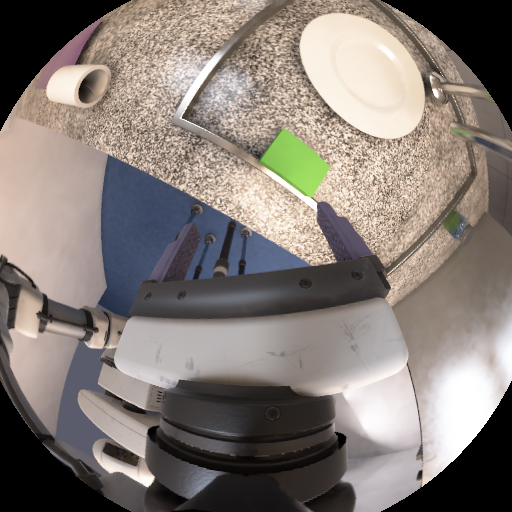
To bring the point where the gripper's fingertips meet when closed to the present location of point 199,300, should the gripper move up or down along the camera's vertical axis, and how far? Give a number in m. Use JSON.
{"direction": "down", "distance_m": 0.049}

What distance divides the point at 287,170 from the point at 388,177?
0.669 ft

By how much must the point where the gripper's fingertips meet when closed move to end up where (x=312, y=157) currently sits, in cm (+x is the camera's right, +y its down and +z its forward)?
(8.1, -10.8, 5.7)

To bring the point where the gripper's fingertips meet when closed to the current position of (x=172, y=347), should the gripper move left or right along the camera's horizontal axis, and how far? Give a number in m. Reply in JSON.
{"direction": "left", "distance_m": 0.027}

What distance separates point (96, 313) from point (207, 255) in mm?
1333

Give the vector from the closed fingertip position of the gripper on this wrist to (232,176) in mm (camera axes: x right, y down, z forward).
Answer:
(-36, -93, 97)

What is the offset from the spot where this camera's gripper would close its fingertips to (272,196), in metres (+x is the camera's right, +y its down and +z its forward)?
(0.028, -0.066, 0.119)

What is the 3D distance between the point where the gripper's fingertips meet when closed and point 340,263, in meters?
0.099

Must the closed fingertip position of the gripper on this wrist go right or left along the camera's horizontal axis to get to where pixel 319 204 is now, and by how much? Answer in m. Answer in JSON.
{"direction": "right", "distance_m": 0.053}

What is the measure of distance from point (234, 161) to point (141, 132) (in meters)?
0.172

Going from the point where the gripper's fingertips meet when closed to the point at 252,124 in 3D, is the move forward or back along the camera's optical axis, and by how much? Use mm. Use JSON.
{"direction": "forward", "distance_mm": 44}

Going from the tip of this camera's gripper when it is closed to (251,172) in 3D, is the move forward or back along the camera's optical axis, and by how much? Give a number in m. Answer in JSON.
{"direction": "forward", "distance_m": 0.093}

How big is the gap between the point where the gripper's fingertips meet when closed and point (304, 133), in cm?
17.1

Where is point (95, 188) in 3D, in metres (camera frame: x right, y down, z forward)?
(-1.380, -0.580, 0.929)

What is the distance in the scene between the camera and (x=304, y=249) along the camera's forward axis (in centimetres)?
33.8

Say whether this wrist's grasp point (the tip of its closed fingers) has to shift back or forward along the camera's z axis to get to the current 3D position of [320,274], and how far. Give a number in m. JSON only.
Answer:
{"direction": "back", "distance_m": 0.088}

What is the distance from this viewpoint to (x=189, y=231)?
0.140 m

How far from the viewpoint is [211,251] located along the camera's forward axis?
4.965 ft

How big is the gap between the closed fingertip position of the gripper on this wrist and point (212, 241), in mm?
1268

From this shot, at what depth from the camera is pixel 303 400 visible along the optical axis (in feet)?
0.100
